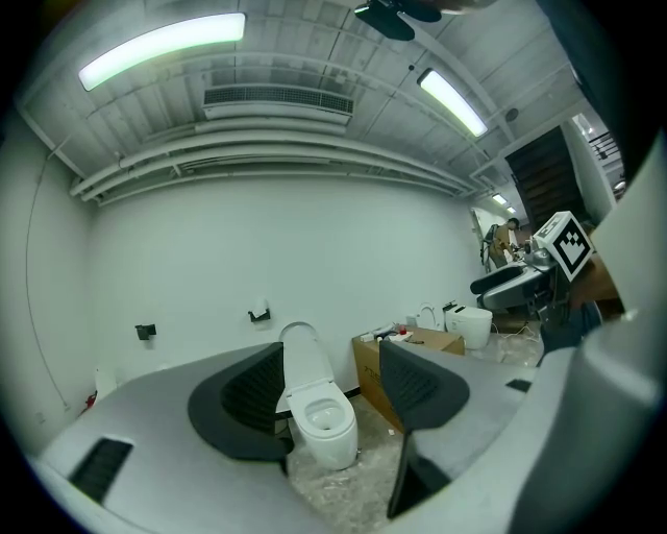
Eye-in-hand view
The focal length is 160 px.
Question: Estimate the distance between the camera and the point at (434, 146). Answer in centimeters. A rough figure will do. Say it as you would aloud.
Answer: one hundred eighty-three centimetres

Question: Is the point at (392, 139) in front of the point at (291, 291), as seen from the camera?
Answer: nope

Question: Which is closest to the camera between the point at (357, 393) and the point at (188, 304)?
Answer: the point at (188, 304)

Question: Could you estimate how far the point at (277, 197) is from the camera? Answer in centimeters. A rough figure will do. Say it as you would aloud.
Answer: one hundred fifty-five centimetres

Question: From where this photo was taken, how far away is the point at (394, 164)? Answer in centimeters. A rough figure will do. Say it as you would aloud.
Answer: one hundred seventy-nine centimetres

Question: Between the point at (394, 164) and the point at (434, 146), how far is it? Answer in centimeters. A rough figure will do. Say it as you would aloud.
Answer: ninety-one centimetres

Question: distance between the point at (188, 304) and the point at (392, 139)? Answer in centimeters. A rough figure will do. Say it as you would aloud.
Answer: three hundred five centimetres

